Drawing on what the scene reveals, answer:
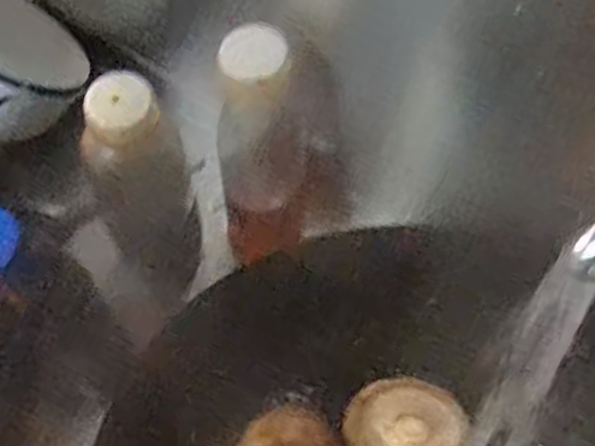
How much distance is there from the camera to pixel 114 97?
0.443 meters

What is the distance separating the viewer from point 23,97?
55.3 centimetres

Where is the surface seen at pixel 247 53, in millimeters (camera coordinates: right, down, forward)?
(-28, -90, 432)

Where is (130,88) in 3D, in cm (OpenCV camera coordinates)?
(-9.4, -7.5, 44.6)

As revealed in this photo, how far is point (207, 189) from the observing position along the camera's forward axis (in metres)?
0.621

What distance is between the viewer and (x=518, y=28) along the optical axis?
0.533 meters

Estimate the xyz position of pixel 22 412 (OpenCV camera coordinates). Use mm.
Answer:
(-191, 132, 530)

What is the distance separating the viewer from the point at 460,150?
22.21 inches

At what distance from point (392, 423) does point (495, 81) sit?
0.235 metres

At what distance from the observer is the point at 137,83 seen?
448 mm

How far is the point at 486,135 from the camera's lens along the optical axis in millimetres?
557

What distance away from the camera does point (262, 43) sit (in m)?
0.434

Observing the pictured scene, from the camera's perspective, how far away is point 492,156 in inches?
22.00
